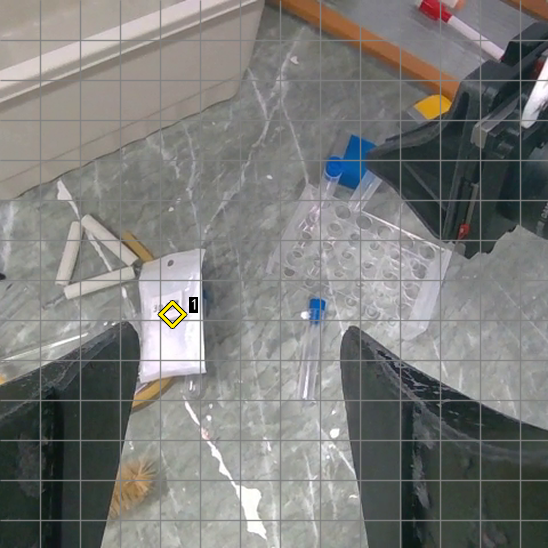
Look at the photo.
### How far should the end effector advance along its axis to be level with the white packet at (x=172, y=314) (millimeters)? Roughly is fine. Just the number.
128

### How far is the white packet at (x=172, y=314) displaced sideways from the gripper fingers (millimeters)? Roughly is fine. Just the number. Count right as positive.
-60

